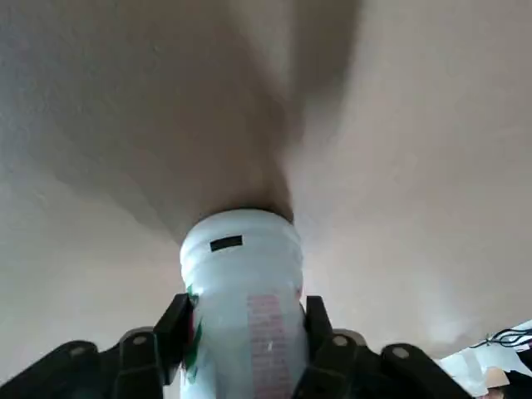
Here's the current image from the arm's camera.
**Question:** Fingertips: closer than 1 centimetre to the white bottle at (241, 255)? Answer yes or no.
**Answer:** no

